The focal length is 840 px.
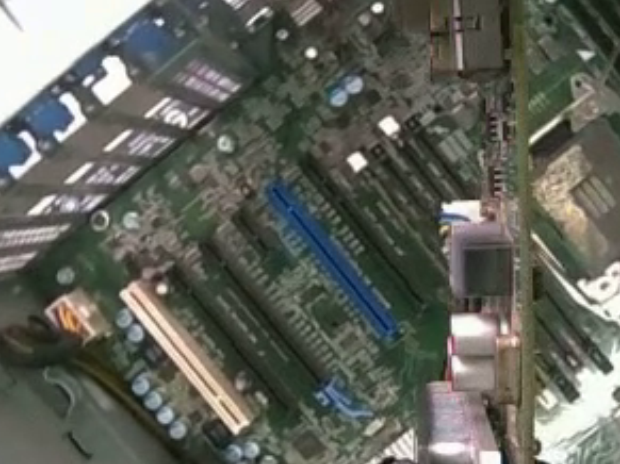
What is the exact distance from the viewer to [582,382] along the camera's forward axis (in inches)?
15.13

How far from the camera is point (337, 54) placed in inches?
15.45

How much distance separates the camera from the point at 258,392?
0.41 m

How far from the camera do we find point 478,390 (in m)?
0.14

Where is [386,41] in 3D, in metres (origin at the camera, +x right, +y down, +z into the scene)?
(0.036, -0.088, 0.390)

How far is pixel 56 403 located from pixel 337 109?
17.9cm

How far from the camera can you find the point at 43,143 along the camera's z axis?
30.2cm

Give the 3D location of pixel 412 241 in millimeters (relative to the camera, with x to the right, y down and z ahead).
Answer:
(49, 5, 394)

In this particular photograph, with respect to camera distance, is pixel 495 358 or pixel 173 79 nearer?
pixel 495 358

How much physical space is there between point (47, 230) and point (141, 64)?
0.389 feet

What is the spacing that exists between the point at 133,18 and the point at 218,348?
0.19m

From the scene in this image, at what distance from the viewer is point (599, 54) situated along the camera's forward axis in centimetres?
37.9

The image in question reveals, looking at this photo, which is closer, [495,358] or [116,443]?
[495,358]

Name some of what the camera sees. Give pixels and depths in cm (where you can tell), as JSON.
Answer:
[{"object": "gpu", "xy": [476, 267]}, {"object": "CPU socket", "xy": [608, 190], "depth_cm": 38.0}, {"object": "motherboard", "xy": [275, 237], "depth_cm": 40.4}]

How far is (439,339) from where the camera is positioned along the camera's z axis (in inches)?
15.54

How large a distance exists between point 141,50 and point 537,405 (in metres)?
0.24

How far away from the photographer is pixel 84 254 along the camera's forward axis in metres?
0.42
